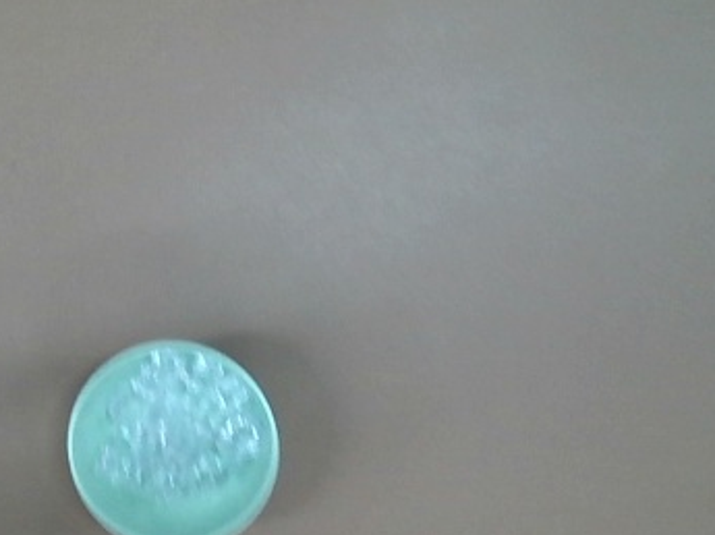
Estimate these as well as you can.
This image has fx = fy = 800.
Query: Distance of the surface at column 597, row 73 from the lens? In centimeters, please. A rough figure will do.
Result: Looks like 56 centimeters.
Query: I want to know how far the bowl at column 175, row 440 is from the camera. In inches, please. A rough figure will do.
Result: I'd say 20 inches.
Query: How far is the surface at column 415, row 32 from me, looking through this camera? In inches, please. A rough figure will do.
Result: Around 22 inches.
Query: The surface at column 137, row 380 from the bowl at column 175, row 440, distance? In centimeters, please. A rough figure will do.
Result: About 5 centimeters, straight-line.
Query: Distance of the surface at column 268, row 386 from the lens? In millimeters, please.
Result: Around 543 millimeters.
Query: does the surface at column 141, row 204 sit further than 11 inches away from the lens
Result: Yes.
